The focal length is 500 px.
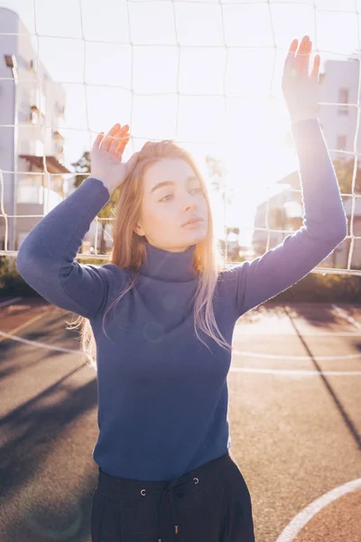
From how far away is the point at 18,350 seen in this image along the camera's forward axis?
817 cm

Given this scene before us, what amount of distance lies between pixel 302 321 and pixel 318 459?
304 inches

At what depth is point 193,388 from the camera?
1548 mm

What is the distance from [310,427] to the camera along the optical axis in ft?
17.0

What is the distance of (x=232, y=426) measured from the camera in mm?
5117

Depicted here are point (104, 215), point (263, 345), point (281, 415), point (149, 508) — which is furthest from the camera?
point (104, 215)

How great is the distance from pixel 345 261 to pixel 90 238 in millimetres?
13476

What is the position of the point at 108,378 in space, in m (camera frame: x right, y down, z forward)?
(-0.22, 0.33, 1.55)

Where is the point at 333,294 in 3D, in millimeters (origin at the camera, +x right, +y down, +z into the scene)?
(4652, 700, 15211)

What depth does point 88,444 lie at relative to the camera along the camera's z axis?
179 inches

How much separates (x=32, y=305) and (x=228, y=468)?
1224cm

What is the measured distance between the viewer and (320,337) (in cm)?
995

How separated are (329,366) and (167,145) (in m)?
6.66

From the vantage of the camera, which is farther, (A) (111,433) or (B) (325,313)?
(B) (325,313)

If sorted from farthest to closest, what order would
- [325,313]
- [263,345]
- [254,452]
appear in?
[325,313], [263,345], [254,452]

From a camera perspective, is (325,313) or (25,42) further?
(25,42)

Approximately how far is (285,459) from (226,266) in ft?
10.1

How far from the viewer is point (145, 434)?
1.54 m

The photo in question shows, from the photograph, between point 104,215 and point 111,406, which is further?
point 104,215

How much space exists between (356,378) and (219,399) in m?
5.97

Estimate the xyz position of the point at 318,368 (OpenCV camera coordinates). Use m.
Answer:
(2.08, 1.47, 7.57)

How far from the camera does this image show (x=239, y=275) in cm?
175

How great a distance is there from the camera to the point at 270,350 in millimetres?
8742
